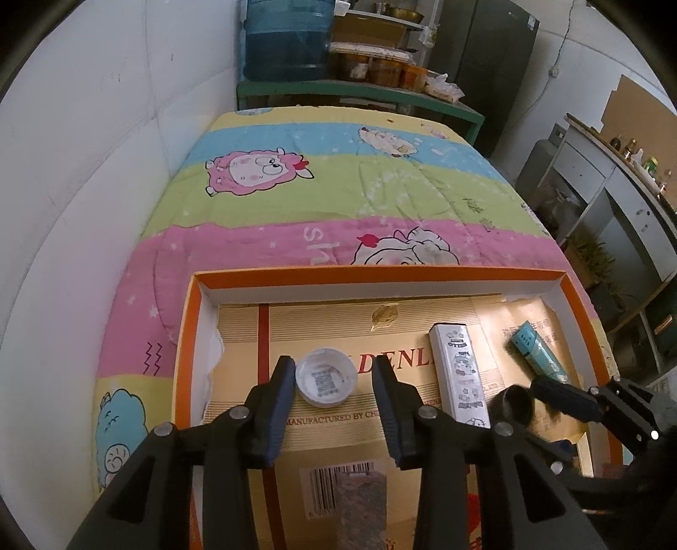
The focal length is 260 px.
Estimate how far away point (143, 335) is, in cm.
13.5
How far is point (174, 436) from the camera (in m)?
0.064
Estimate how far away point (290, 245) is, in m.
0.189
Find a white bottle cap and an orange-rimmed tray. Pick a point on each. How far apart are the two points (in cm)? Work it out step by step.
White bottle cap: pixel (326, 377), depth ≈ 12.8 cm
Orange-rimmed tray: pixel (381, 273), depth ≈ 14.7 cm
Offset across the image ≈ 6.2 cm
Depth offset = 14.7 - 12.8 = 1.9 cm
Total distance = sqrt(offset across the image^2 + depth offset^2) = sqrt(6.2^2 + 1.9^2) = 6.5 cm
